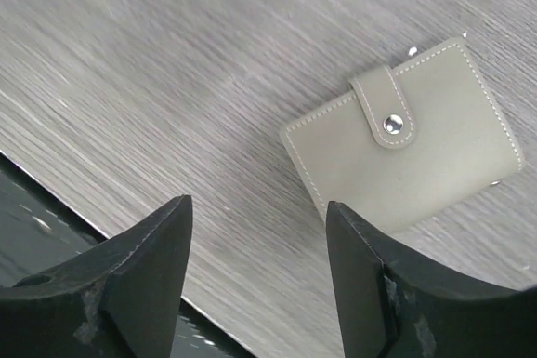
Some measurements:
fingers to the wallet forward along the tool axis ... 2.2 inches
finger-to-press stud near 393,122 gap ... 3.7 inches
the wallet left/right from fingers ... right by 3.0 inches
